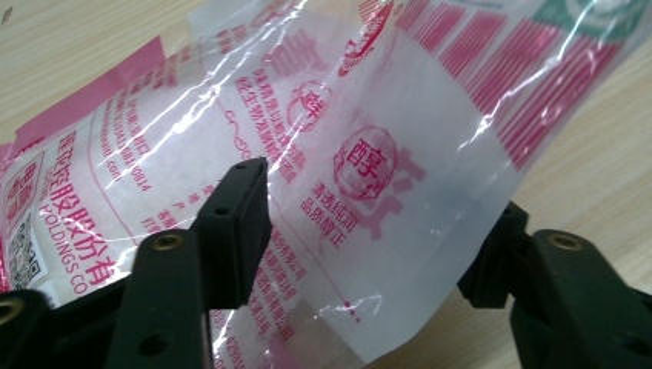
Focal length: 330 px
The depth of the surface at x=618, y=219 is 4.3 inches.
The surface at x=205, y=251 lies at a distance from the surface at x=143, y=39 of about 6.4 inches.
From the lens, the surface at x=96, y=329 is about 2.5 inches away.
The segment joining the surface at x=8, y=271 and the surface at x=618, y=219 has a length of 8.0 inches.
From the lens, the surface at x=205, y=251 is about 2.8 inches away.
